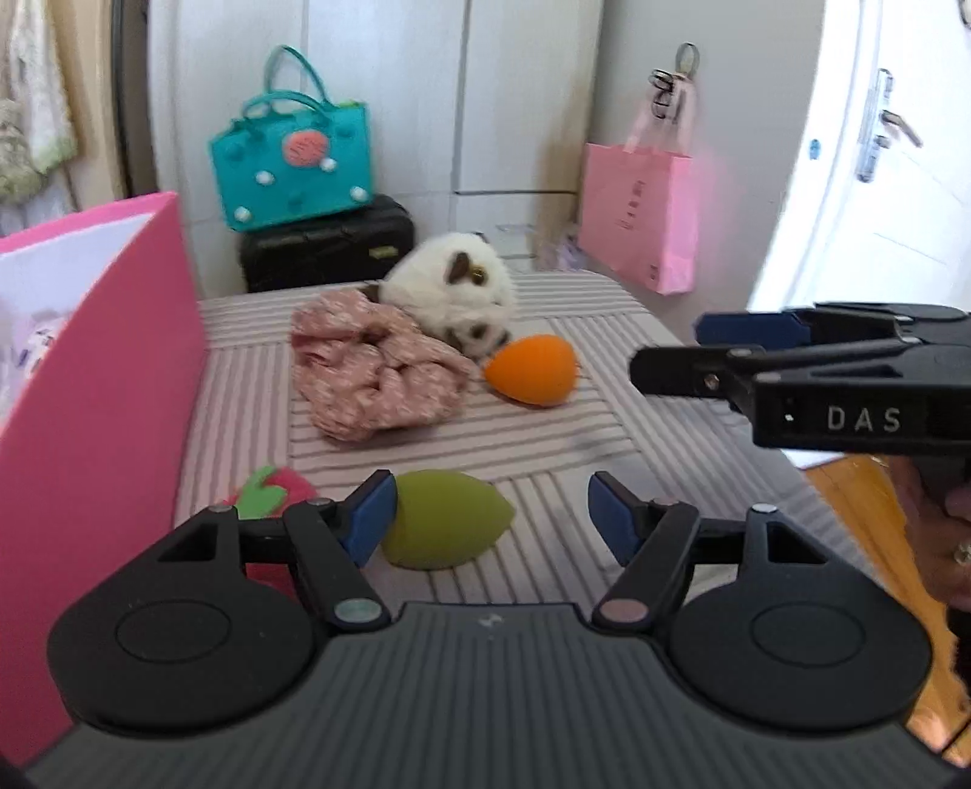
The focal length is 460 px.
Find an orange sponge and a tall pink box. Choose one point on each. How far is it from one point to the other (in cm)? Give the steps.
Orange sponge: pixel (534, 371), depth ≈ 24.6 cm
Tall pink box: pixel (133, 360), depth ≈ 14.8 cm
Gap in the image plane ≈ 17.5 cm
Depth gap = 24.6 - 14.8 = 9.8 cm
Total distance = √(gap in the image plane² + depth gap²) = √(17.5² + 9.8²) = 20.1 cm
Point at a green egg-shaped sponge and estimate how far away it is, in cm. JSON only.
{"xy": [449, 516], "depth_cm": 16.6}
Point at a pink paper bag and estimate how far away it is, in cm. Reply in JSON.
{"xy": [638, 212], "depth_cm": 81.3}
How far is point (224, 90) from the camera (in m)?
0.688
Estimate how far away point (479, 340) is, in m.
0.267
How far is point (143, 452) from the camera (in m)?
0.149
